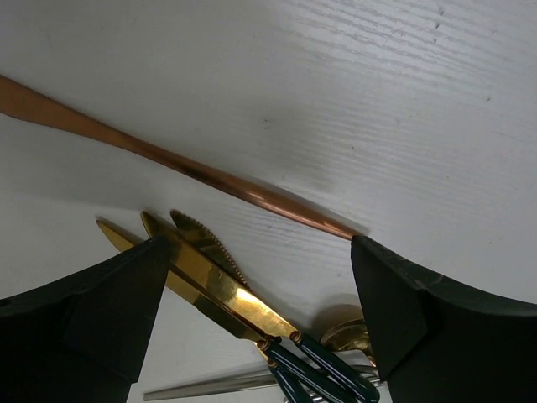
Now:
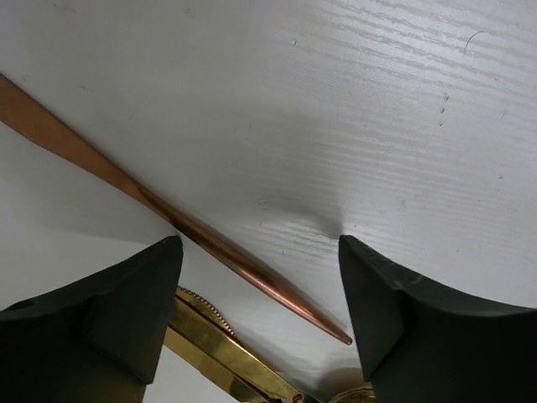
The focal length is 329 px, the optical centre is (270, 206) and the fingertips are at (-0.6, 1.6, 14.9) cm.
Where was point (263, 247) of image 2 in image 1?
[265, 170]
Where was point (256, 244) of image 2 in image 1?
[260, 169]
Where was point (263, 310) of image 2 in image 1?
[264, 241]
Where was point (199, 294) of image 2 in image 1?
[203, 223]
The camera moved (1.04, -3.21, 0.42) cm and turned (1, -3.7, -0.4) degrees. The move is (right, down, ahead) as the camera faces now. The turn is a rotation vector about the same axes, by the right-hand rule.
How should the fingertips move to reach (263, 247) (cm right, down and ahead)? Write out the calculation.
Same point in image 1: (265, 170)
Lens distortion: small
Corrected for the turn = (265, 170) rotated by (-1, 3.7, 0.4) degrees = (286, 176)
Shift in y = 176 - 247 = -71 px
Pixels from centre = 176 - 206 = -30 px
Depth = (focal length * move down - pixels from centre * move ahead) / shift = (329 * (-3.21) - (-30) * 0.42) / (-71) = (-1056.09 - (-12.6)) / (-71) = -1043.49 / (-71) = 14.7 cm
Right of the camera = (x - centre x) * depth / focal length = (263 - 270) * 14.7 / 329 = -0.3 cm
Down from the camera = (y - centre y) * depth / focal length = (247 - 206) * 14.7 / 329 = 1.8 cm
From the fingertips = (right, down, depth) - fingertips = (-0.3, 1.8, 14.7) - (-0.6, 1.6, 14.9) = (0.3, 0.2, -0.2) cm
Between the fingers? yes
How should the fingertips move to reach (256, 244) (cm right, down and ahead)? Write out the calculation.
Same point in image 1: (260, 169)
Lens distortion: small
Corrected for the turn = (260, 169) rotated by (-1, 3.7, 0.4) degrees = (281, 175)
Shift in y = 175 - 244 = -69 px
Pixels from centre = 175 - 206 = -31 px
Depth = (focal length * move down - pixels from centre * move ahead) / shift = (329 * (-3.21) - (-31) * 0.42) / (-69) = (-1056.09 - (-13.02)) / (-69) = -1043.07 / (-69) = 15.1 cm
Right of the camera = (x - centre x) * depth / focal length = (256 - 270) * 15.1 / 329 = -0.6 cm
Down from the camera = (y - centre y) * depth / focal length = (244 - 206) * 15.1 / 329 = 1.7 cm
From the fingertips = (right, down, depth) - fingertips = (-0.6, 1.7, 15.1) - (-0.6, 1.6, 14.9) = (0.0, 0.1, 0.2) cm
Between the fingers? yes
